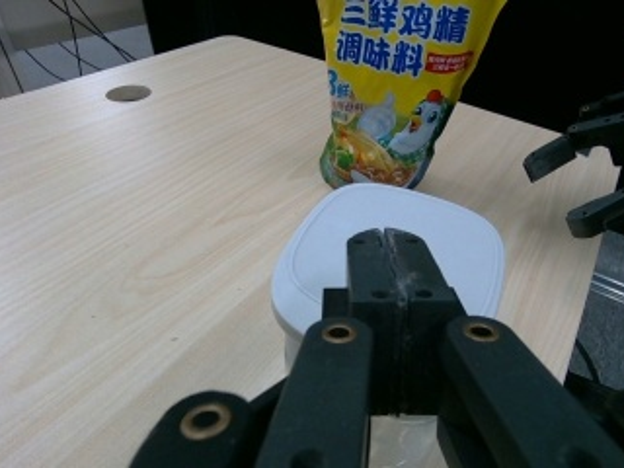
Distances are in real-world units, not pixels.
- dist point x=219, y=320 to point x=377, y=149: 6.9 inches
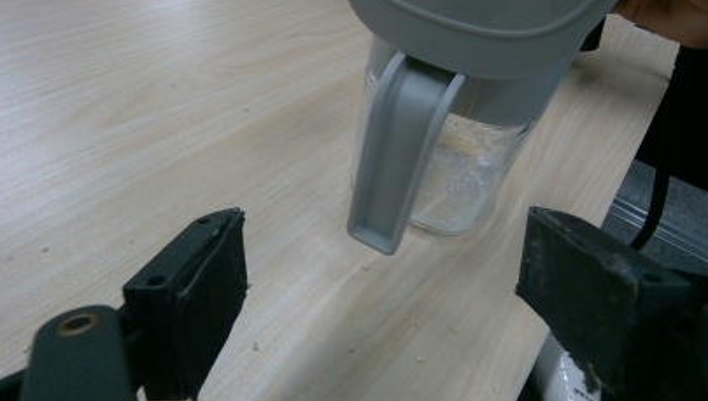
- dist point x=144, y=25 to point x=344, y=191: 9.0 inches
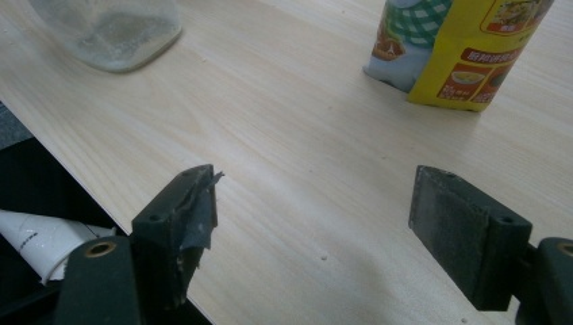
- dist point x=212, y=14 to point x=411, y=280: 9.2 inches
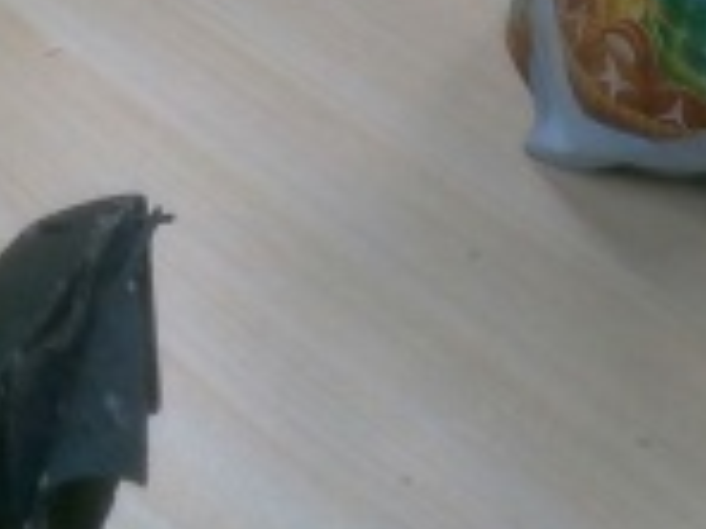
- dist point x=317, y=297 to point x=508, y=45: 3.2 inches
